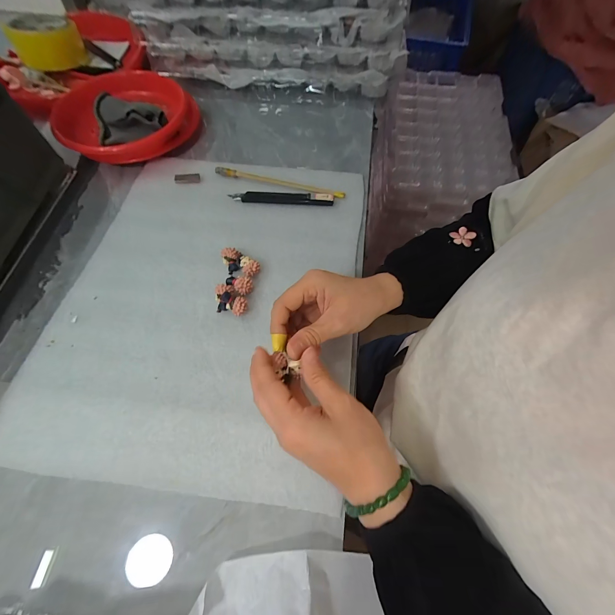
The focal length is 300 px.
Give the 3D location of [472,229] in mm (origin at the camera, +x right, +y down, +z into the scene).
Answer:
(178, -84, 319)

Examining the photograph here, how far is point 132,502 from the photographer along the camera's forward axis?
0.840 ft

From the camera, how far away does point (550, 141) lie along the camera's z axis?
132.3 cm

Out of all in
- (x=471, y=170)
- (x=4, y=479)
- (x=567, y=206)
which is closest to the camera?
(x=567, y=206)

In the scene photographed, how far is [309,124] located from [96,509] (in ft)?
1.87

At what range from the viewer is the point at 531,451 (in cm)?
17.3

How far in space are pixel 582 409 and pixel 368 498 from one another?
0.13 metres

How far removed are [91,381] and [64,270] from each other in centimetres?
15.3

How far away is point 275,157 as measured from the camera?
0.43 metres

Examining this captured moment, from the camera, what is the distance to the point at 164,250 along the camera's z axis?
1.206ft

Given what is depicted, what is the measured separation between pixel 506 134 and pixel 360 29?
1.559 feet

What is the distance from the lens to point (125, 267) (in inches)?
13.89

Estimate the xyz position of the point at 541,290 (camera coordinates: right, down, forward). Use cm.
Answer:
(15.5, -1.1, 19.6)

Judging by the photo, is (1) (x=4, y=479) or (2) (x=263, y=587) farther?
(1) (x=4, y=479)

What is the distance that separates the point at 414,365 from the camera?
0.31m

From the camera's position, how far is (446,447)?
0.783 feet

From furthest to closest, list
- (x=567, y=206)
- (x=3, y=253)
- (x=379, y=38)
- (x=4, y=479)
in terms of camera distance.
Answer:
(x=379, y=38) > (x=3, y=253) > (x=4, y=479) > (x=567, y=206)

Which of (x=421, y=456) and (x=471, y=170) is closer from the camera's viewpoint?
(x=421, y=456)

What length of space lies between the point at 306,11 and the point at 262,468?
56.8 centimetres

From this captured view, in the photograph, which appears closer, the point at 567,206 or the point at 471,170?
the point at 567,206

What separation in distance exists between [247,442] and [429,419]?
169 millimetres

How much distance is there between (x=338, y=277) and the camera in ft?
0.86

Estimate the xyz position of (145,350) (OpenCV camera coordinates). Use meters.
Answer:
(-0.172, 0.046, 0.313)
